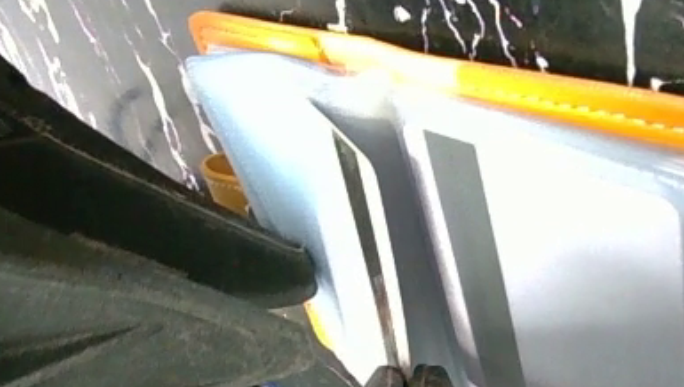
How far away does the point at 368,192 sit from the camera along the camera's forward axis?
139 mm

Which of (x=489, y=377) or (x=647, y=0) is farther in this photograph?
(x=489, y=377)

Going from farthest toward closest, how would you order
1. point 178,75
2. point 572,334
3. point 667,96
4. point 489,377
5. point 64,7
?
point 64,7
point 178,75
point 489,377
point 572,334
point 667,96

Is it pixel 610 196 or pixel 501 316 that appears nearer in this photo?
pixel 610 196

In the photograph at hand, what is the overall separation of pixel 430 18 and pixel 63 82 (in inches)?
11.94

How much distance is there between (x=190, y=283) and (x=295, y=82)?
4.9 cm

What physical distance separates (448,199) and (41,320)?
0.291 feet

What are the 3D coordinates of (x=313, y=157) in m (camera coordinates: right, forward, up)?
(-0.005, 0.155, 0.007)

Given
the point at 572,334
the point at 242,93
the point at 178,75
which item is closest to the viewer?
the point at 572,334

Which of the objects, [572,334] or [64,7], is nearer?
[572,334]

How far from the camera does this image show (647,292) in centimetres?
9.5

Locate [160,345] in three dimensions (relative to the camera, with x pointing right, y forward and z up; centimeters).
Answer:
(-3.8, 16.9, -3.3)

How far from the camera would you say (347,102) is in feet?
0.45

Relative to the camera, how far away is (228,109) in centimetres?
17.9

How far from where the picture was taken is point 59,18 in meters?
0.33

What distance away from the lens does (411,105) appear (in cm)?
12.4

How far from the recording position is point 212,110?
7.32 inches

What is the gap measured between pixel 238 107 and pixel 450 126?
70 millimetres

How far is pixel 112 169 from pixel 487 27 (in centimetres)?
10.3

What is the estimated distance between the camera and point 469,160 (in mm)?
116

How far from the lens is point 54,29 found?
1.140ft

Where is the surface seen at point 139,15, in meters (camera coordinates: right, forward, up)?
(-0.058, 0.244, 0.051)

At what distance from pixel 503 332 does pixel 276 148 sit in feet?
0.21
